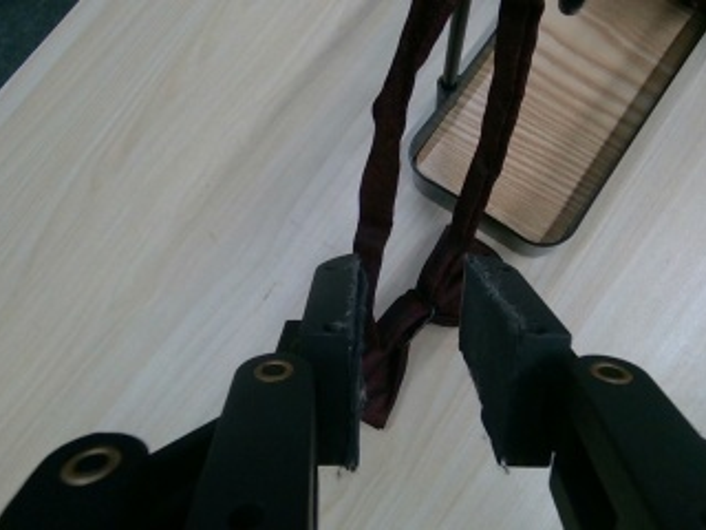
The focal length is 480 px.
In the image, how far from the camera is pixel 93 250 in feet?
1.032

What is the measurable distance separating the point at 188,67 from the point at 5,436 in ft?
0.861

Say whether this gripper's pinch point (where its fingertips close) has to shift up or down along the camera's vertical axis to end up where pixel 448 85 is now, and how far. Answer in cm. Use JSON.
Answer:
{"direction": "up", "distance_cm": 10.8}

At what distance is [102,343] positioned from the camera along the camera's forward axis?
0.301 m

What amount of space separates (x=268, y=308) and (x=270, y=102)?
13.5cm

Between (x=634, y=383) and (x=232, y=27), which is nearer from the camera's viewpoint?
(x=634, y=383)

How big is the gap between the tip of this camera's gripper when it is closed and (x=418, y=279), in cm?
16.7

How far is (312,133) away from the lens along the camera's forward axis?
30.7 centimetres

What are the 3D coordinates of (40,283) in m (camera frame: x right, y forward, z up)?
(-0.202, 0.316, -0.012)

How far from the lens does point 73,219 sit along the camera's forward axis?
0.322 m

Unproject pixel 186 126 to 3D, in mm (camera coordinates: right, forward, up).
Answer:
(-110, 322, 92)

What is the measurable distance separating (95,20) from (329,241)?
24.5 cm

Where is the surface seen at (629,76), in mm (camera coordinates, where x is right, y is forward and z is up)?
(163, 274, 111)

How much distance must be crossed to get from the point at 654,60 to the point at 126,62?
34.3cm

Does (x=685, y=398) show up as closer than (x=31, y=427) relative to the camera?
Yes

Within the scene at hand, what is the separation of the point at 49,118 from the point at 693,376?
436 mm

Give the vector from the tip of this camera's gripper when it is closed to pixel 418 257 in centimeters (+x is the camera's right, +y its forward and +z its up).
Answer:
(2.5, 16.8, 1.2)

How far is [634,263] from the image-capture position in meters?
0.262

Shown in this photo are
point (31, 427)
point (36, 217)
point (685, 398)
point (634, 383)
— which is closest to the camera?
point (634, 383)

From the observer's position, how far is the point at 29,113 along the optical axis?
0.345 meters

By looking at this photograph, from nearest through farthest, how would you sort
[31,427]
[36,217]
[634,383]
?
[634,383] < [31,427] < [36,217]

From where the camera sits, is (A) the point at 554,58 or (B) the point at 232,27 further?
(B) the point at 232,27

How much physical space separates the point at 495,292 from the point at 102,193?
308mm

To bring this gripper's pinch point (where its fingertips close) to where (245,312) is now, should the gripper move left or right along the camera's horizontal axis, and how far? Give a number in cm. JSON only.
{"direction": "left", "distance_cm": 7.8}

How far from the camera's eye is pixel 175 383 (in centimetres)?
28.9

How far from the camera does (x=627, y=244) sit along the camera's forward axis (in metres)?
0.264

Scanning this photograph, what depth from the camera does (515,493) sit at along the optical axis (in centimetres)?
24.9
